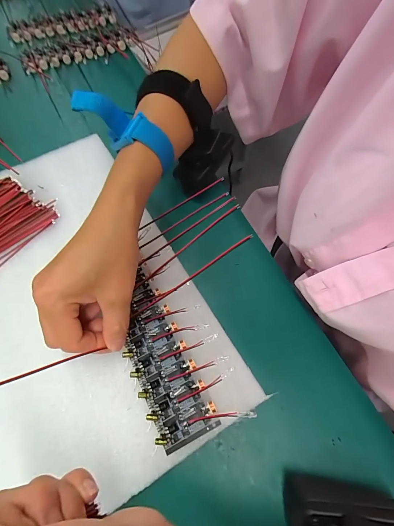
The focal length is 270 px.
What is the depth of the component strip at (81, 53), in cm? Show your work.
Edges: (22, 63), (128, 39)
True size ≈ 15.3 cm
Apparent size = √((128 − 22)² + (63 − 39)²) = 109 px
Distance = focal length × true size / apparent size = 270 × 15.3 / 109 = 37.9 cm
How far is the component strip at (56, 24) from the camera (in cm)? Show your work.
Edges: (8, 34), (114, 14)
True size ≈ 16.4 cm
Apparent size = √((114 − 8)² + (34 − 14)²) = 108 px
Distance = focal length × true size / apparent size = 270 × 16.4 / 108 = 41.0 cm
